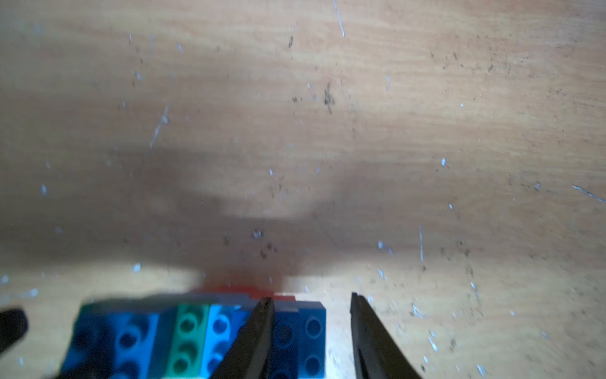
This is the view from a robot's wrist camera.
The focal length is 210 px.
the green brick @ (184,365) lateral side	left
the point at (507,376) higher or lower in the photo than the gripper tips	lower
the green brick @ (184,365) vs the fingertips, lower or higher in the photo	lower
